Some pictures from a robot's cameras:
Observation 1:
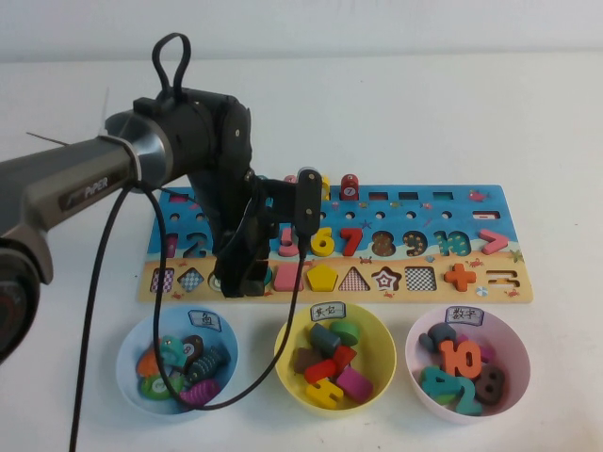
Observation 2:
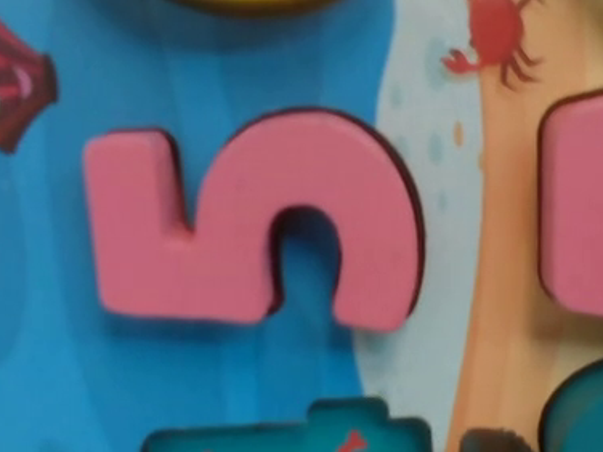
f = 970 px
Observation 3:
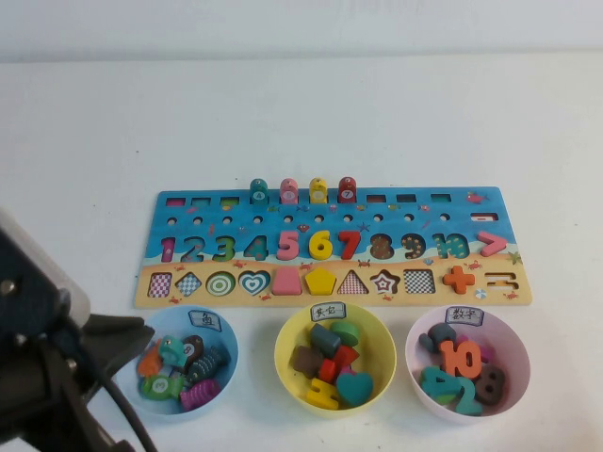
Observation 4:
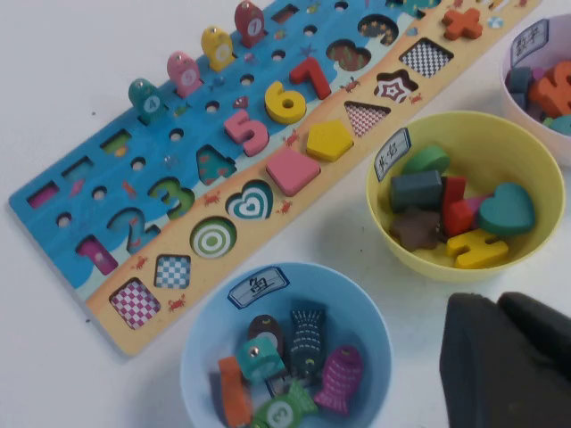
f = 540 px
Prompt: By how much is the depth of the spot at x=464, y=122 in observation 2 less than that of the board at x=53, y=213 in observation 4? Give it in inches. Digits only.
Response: 12.2

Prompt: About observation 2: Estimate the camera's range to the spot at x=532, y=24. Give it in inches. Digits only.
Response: 4.4

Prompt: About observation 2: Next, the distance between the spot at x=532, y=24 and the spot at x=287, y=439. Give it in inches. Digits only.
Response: 2.4

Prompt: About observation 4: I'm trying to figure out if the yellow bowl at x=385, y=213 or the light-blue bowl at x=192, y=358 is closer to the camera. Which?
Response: light-blue bowl

